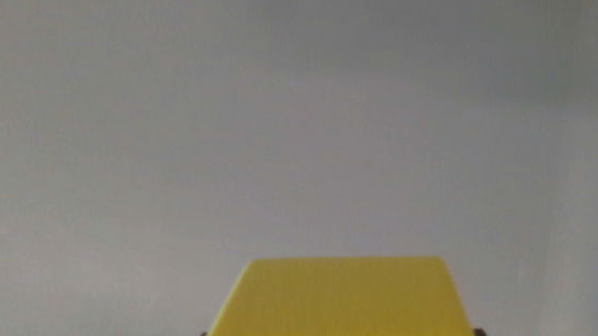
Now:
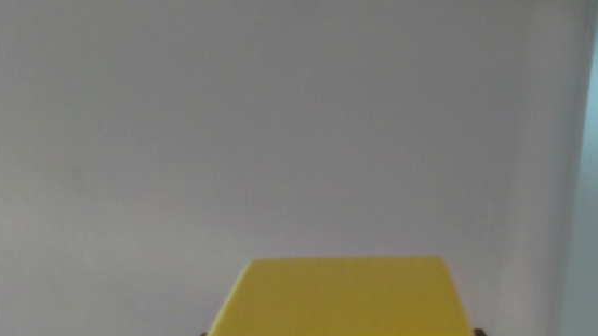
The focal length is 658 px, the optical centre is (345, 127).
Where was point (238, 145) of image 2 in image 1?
[194, 189]
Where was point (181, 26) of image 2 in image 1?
[118, 35]
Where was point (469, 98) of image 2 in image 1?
[495, 130]
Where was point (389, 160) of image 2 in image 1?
[390, 209]
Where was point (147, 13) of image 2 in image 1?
[74, 18]
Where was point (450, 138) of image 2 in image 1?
[469, 182]
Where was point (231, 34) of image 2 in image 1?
[184, 45]
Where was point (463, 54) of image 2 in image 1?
[487, 73]
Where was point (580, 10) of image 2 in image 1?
out of view
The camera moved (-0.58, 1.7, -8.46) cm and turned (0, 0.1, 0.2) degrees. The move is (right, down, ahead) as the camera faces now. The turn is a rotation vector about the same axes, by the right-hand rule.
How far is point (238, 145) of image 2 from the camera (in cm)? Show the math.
Same point in image 1: (194, 189)
Lens distortion: small
Without the rotation = (194, 189) rotated by (0, -0.1, -0.2) degrees = (193, 190)
Disparity in x = 193 - 238 = -45 px
Pixels from centre = 193 - 345 = -152 px
Depth = (focal length × move right - pixels from centre × move ahead) / disparity = (658 × (-0.58) - (-152) × (-8.46)) / (-45) = (-381.64 - 1285.92) / (-45) = -1667.56 / (-45) = 37.1 cm
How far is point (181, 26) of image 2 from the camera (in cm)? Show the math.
Same point in image 1: (118, 35)
Lens distortion: small
Without the rotation = (118, 35) rotated by (0, -0.1, -0.2) degrees = (116, 36)
Disparity in x = 116 - 181 = -65 px
Pixels from centre = 116 - 345 = -229 px
Depth = (focal length × move right - pixels from centre × move ahead) / disparity = (658 × (-0.58) - (-229) × (-8.46)) / (-65) = (-381.64 - 1937.34) / (-65) = -2318.98 / (-65) = 35.7 cm
